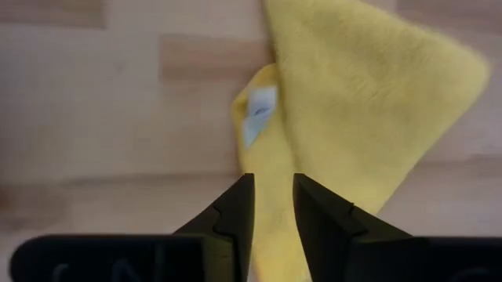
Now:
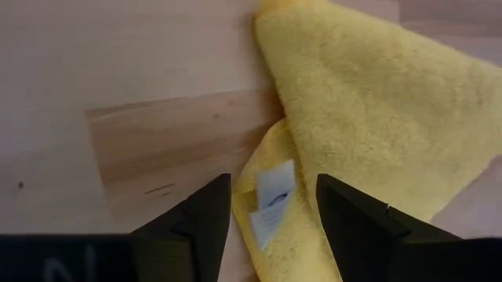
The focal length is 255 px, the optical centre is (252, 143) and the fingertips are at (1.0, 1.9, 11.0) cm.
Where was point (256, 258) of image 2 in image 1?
[241, 151]
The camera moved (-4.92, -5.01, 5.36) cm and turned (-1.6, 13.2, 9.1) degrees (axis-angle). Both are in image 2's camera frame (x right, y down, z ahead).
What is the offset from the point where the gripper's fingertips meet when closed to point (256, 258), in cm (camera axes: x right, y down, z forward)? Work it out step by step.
In image 1: (241, 151)
Lens distortion: small
Without the rotation = (241, 151) rotated by (1.6, -13.2, -9.1) degrees = (182, 151)
Shift in y = 151 - 258 = -107 px
Pixels from centre = 151 - 143 = 8 px
Depth = (focal length * move down - pixels from centre * move ahead) / shift = (255 * (-5.01) - 8 * 5.36) / (-107) = (-1277.55 - 42.88) / (-107) = -1320.43 / (-107) = 12.3 cm
Right of the camera = (x - centre x) * depth / focal length = (256 - 252) * 12.3 / 255 = 0.2 cm
Down from the camera = (y - centre y) * depth / focal length = (258 - 143) * 12.3 / 255 = 5.5 cm
Offset = (right, down, depth) - fingertips = (0.2, 5.5, 12.3) - (1.0, 1.9, 11.0) = (-0.8, 3.6, 1.3) cm
If I closed now, would that point be between the fingertips? no
